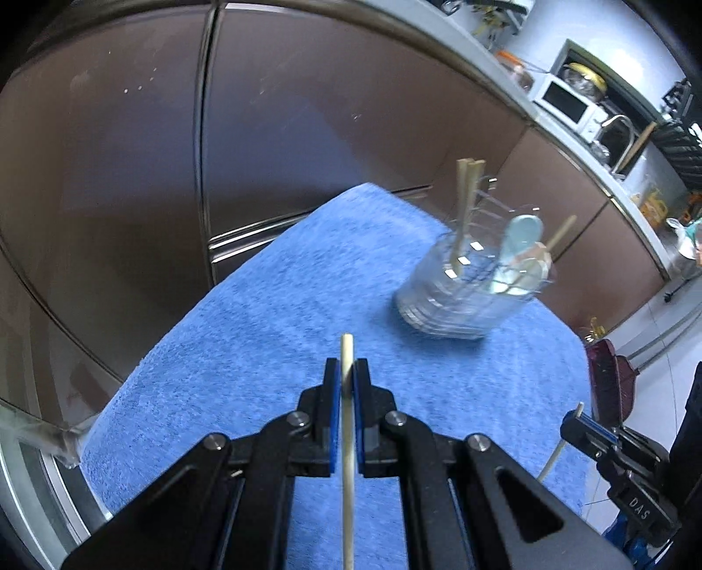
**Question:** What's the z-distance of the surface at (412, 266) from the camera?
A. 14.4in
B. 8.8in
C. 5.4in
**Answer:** A

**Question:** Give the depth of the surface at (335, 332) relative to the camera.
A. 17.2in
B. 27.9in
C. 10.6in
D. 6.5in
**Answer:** C

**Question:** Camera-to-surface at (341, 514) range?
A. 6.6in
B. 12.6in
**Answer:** A

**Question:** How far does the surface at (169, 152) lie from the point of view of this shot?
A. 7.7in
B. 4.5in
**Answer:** A

